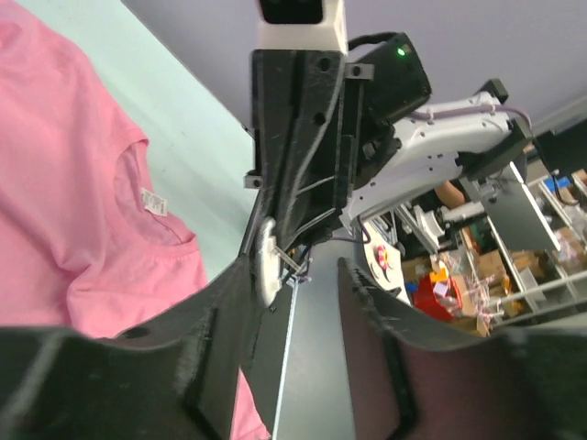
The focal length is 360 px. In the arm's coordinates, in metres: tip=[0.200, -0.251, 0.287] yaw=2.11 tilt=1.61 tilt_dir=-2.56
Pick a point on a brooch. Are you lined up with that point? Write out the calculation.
Brooch: pixel (267, 261)
Going straight down, the gripper lands at: (42, 400)
Error right in the picture ≈ 0.010 m
Error up in the picture ≈ 0.021 m
Picture right, in the arm's axes = (cos(yaw), sin(yaw)) = (cos(2.11), sin(2.11)) = (-0.513, 0.858)
Picture up, in the arm's axes = (-sin(yaw), cos(yaw)) = (-0.858, -0.513)
Move = error right × picture right + error up × picture up = 0.010 × (-0.513, 0.858) + 0.021 × (-0.858, -0.513) = (-0.023, -0.002) m
New position = tip + move = (0.200, -0.251) + (-0.023, -0.002) = (0.177, -0.253) m
Distance to move = √((-0.023)² + (-0.002)²) = 0.023 m
Lined up (within 0.02 m)? 0.023 ≥ 0.02, so no
